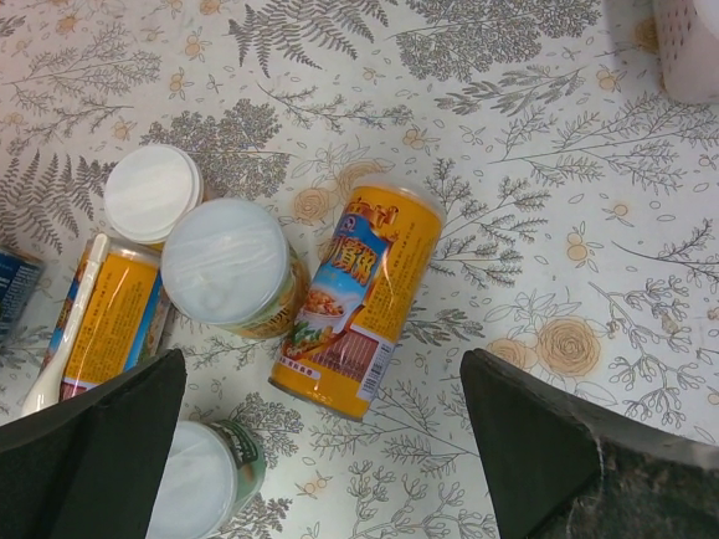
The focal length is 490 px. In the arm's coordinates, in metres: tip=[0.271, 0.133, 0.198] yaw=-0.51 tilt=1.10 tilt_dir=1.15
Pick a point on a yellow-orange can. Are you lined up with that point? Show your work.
Yellow-orange can: pixel (334, 360)
Where the gripper would land if lowered straight down: (367, 382)
Error right in the picture ≈ -0.018 m
Error up in the picture ≈ 0.012 m
Picture right, in the arm's axes = (cos(yaw), sin(yaw)) = (cos(-0.51), sin(-0.51)) = (0.873, -0.488)
Picture up, in the arm's axes = (-sin(yaw), cos(yaw)) = (0.488, 0.873)
Move = error right · picture right + error up · picture up = -0.018 · (0.873, -0.488) + 0.012 · (0.488, 0.873) = (-0.010, 0.019) m
Goal = tip + move = (0.271, 0.133) + (-0.010, 0.019) = (0.261, 0.152) m
Distance to move = √((-0.010)² + 0.019²) = 0.021 m
Lined up (within 0.02 m)? 0.021 ≥ 0.02, so no
